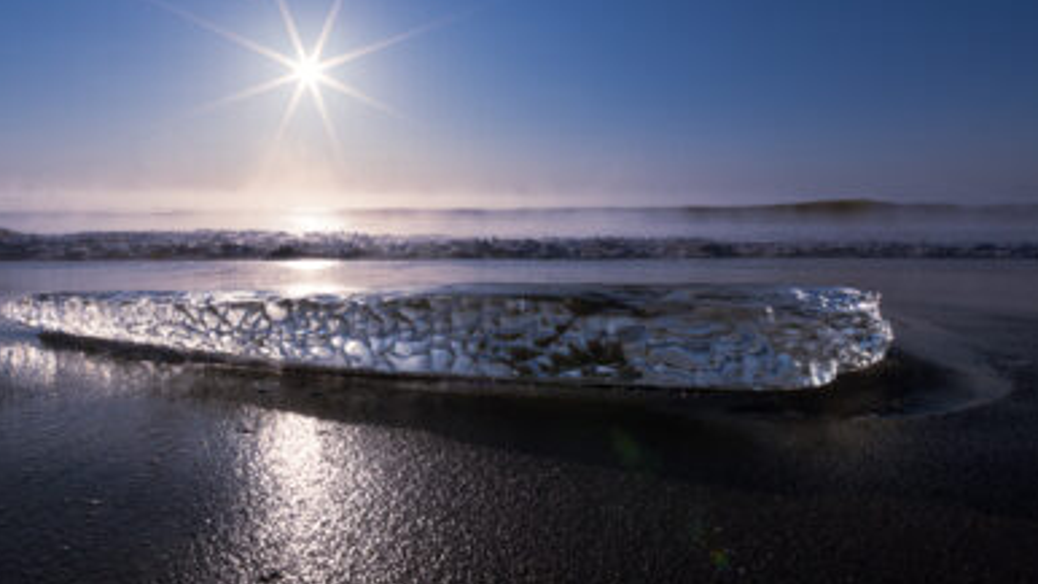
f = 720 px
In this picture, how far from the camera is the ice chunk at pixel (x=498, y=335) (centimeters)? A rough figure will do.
About 58 cm.
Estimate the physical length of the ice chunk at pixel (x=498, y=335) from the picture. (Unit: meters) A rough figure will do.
About 0.70 m.
